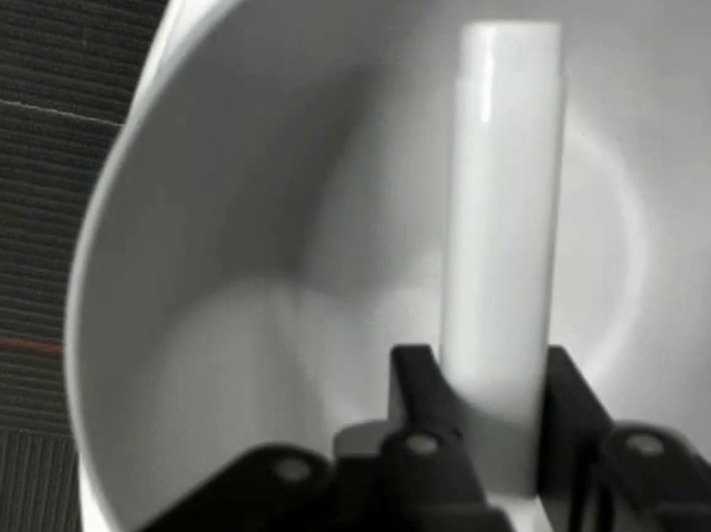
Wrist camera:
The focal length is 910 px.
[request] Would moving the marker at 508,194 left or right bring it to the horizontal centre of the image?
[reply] Left.
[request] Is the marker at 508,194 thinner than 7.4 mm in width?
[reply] No.
